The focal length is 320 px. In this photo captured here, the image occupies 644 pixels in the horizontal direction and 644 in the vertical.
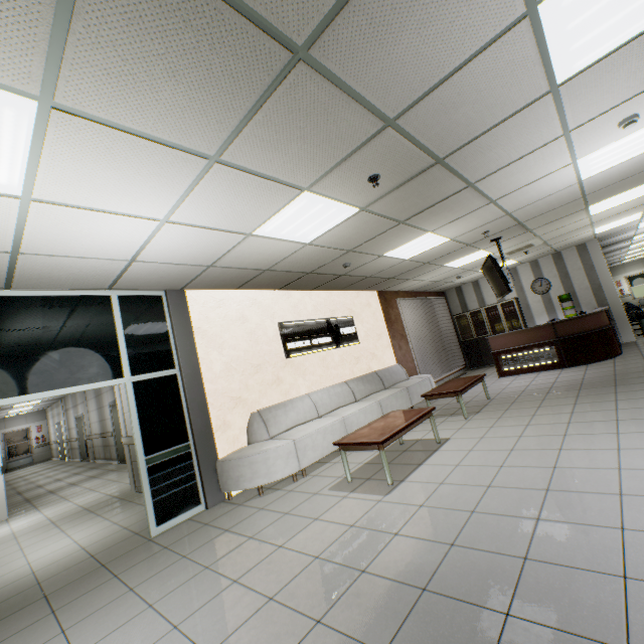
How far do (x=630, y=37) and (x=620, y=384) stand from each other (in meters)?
5.31

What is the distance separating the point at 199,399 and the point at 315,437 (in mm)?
1896

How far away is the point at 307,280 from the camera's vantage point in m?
6.48

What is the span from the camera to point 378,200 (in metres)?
3.85

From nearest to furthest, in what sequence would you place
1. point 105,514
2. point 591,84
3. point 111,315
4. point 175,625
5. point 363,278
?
point 175,625 < point 591,84 < point 111,315 < point 105,514 < point 363,278

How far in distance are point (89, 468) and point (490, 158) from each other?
15.5 m

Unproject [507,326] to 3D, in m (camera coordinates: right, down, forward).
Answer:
(6.67, 0.16, 11.57)

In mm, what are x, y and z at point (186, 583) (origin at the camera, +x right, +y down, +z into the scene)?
(-1202, 2319, 2859)

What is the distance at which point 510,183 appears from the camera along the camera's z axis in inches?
170

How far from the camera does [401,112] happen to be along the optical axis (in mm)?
2508

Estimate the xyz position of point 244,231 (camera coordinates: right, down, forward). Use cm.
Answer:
(-91, -106, 377)

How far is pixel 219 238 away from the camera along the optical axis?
3.79 m

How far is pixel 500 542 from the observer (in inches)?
92.5

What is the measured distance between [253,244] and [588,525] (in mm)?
4159

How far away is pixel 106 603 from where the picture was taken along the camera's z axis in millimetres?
2863

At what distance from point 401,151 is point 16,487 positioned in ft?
55.4

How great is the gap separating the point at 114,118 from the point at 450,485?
4.23 m

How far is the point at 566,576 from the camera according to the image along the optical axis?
1919mm

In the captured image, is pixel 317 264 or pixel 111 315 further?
pixel 317 264

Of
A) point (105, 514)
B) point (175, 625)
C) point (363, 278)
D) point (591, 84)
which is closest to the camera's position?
point (175, 625)

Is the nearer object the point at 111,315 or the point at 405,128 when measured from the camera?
the point at 405,128

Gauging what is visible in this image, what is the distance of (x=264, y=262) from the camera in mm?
4895

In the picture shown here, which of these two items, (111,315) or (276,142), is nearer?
(276,142)
